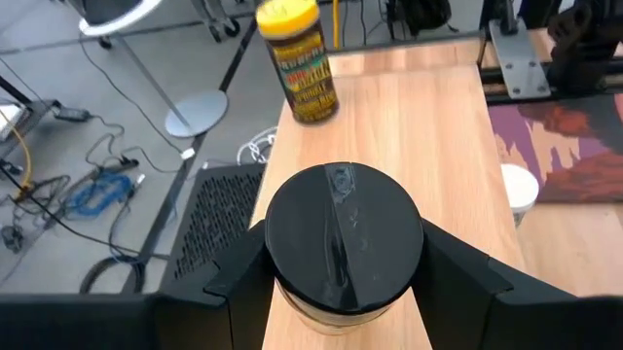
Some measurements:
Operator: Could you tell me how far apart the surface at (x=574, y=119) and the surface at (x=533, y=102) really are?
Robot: 0.052 metres.
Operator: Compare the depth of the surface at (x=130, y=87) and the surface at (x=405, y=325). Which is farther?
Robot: The surface at (x=130, y=87).
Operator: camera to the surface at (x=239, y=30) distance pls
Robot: 2.386 metres.
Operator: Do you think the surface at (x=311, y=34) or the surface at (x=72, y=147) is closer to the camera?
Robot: The surface at (x=311, y=34).
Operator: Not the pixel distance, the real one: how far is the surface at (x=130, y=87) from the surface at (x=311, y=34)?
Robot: 2.493 metres.
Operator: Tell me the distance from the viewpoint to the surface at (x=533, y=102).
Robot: 0.430 metres.
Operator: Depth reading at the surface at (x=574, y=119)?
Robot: 0.400 metres.
